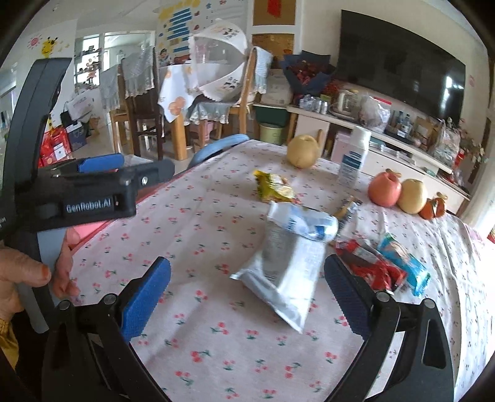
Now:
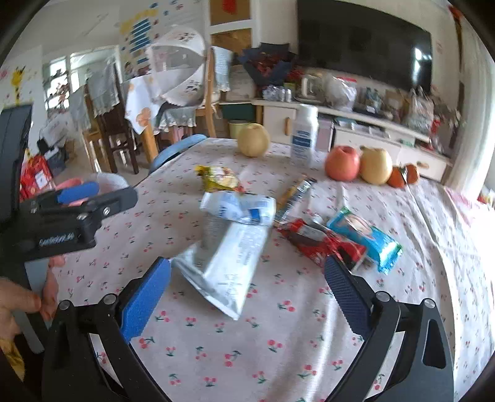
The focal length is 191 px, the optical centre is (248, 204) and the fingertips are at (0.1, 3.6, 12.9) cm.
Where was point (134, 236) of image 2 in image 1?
[180, 234]
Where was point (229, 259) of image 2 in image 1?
[298, 274]
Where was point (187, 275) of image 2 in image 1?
[259, 288]
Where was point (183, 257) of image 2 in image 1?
[255, 269]
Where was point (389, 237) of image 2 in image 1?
[422, 266]
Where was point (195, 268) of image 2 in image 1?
[268, 281]
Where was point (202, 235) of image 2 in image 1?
[262, 245]
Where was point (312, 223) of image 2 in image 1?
[365, 245]
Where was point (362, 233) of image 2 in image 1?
[404, 259]
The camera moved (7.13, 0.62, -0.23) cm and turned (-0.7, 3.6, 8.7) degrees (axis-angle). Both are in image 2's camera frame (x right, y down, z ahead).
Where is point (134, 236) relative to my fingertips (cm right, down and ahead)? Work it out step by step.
Same point in image 1: (180, 234)
Lens distortion: too large to triangulate
Estimated depth: about 25.3 cm
Right of the camera: about -17.7 cm
Down from the camera: about 4.8 cm
Offset = (right, down, depth) - fingertips = (-17.7, 4.8, 25.3) - (0.1, 3.6, 12.9) = (-17.8, 1.2, 12.4) cm
Is that point where the fingertips would close? no
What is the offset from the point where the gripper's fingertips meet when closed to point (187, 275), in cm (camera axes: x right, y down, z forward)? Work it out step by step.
Same point in image 1: (259, 288)
Lens distortion: too large to triangulate
Estimated depth: about 17.5 cm
Right of the camera: about -6.1 cm
Down from the camera: about 7.1 cm
Offset = (right, down, depth) - fingertips = (-6.1, 7.1, 17.5) - (0.1, 3.6, 12.9) = (-6.2, 3.5, 4.6) cm
Is that point where the fingertips would close? no
